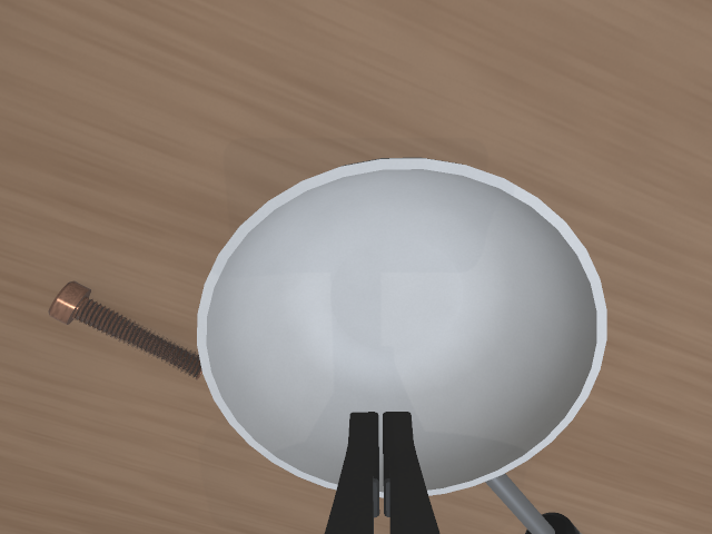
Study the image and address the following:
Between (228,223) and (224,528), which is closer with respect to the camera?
(228,223)

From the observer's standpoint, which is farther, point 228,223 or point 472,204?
point 228,223

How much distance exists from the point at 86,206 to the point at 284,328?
84 millimetres

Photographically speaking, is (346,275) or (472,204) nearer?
(472,204)

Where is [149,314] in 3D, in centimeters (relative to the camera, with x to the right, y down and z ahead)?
(-8.3, 1.9, 21.8)

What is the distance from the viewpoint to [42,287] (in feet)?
0.70

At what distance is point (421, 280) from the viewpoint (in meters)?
0.20

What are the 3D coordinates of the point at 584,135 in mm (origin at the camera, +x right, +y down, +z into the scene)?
(78, -45, 180)

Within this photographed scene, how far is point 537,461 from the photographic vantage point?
0.25 m

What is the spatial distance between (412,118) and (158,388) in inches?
6.18

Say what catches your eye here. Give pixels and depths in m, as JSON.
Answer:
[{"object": "bolt", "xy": [119, 327], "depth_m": 0.208}, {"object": "screwdriver", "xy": [527, 511], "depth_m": 0.238}, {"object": "bowl", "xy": [403, 320], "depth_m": 0.211}]

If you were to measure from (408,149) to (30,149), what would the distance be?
0.429ft

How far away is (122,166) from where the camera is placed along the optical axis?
0.19m

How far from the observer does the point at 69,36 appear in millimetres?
172

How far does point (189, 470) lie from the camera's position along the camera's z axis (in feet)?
0.84

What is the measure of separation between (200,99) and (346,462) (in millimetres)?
126

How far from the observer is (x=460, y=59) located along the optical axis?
0.17m

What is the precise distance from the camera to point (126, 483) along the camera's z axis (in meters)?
0.26
